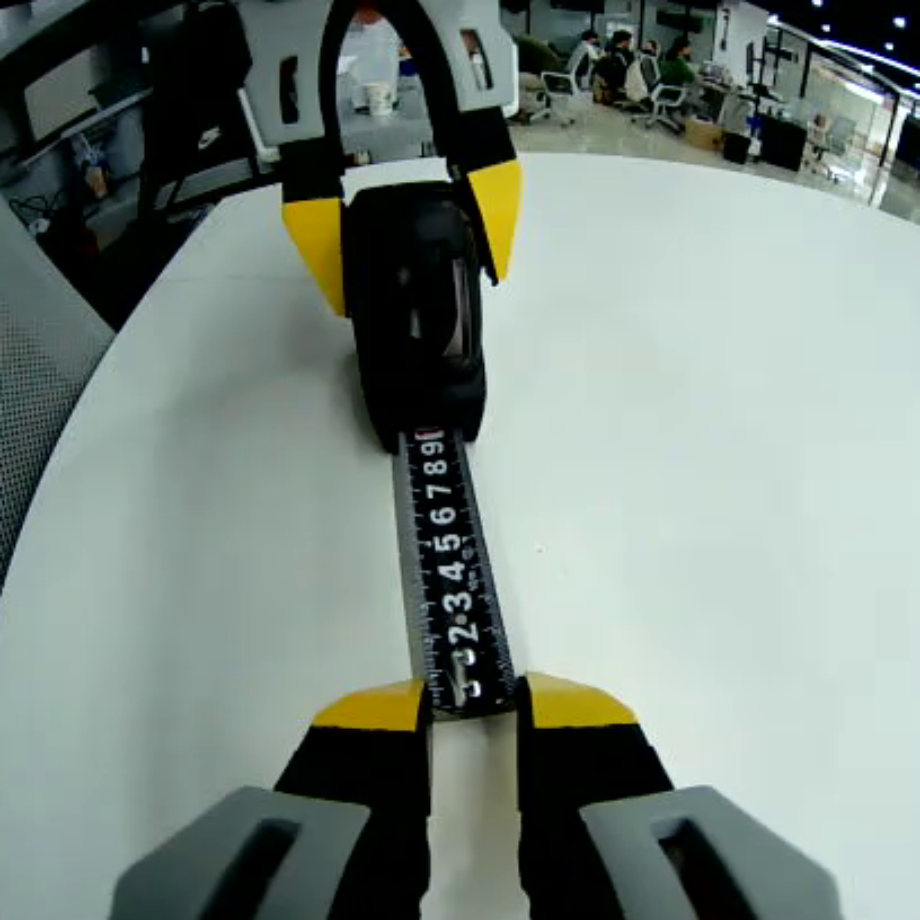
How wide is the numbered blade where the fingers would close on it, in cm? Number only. 2.5
